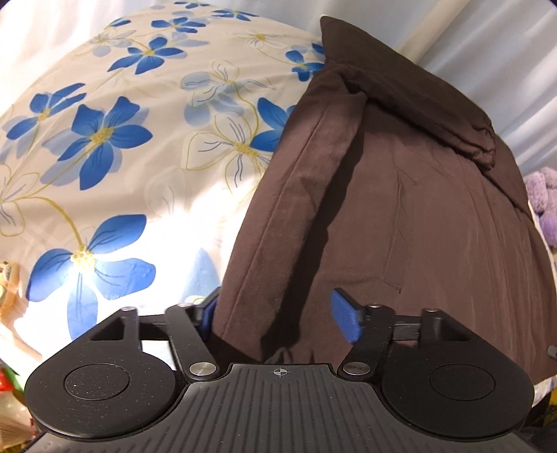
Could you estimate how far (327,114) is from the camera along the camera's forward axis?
0.570 feet

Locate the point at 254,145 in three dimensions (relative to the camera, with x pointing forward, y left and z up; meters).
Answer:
(0.220, 0.021, 0.073)

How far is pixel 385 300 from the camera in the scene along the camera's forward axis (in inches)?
6.40

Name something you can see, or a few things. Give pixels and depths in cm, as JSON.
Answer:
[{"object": "bedsheet", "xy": [115, 146], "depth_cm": 18.1}, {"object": "brown garment", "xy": [400, 216], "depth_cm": 20.2}]

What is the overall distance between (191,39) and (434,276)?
0.424m

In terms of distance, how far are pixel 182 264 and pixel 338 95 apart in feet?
0.591

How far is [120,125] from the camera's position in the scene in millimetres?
192

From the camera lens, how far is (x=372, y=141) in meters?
0.232

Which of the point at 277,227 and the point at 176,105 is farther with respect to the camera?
the point at 176,105

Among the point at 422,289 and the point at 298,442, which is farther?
the point at 422,289

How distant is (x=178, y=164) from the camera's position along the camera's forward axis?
190 mm

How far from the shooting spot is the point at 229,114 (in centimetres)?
22.9

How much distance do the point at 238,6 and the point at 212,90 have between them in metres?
0.405

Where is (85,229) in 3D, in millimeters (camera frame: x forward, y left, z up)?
(146, 135, -1)

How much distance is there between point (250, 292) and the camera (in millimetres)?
113

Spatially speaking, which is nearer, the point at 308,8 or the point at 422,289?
the point at 422,289

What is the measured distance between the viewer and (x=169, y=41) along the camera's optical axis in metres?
0.282

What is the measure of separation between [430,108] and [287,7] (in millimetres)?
388
